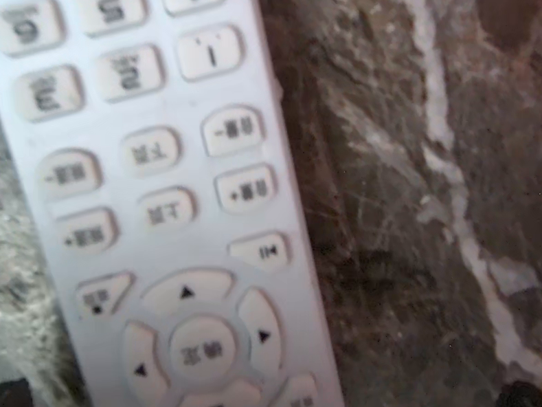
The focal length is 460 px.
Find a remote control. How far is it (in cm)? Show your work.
Pixel: (104, 116)
Opposite edges: (11, 153), (279, 93)
Span in the image = √((279 - 11)² + (153 - 93)²) = 275 px
Real span ≈ 5.0 cm
Distance = focal length × real span / span in the image = 460 × 5.0 / 275 = 8.4 cm
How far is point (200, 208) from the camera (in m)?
0.089
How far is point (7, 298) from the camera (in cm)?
10.4
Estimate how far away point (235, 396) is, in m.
0.093
